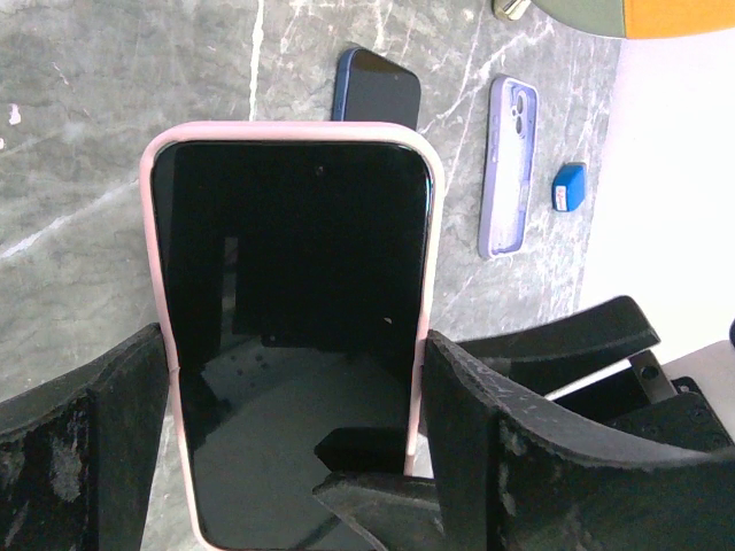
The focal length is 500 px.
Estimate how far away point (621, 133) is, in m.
0.701
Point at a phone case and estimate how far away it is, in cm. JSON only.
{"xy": [509, 163], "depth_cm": 44.1}
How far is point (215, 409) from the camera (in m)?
0.146
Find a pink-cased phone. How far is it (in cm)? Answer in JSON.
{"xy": [363, 132], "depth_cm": 11.6}
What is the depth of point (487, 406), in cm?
8.8
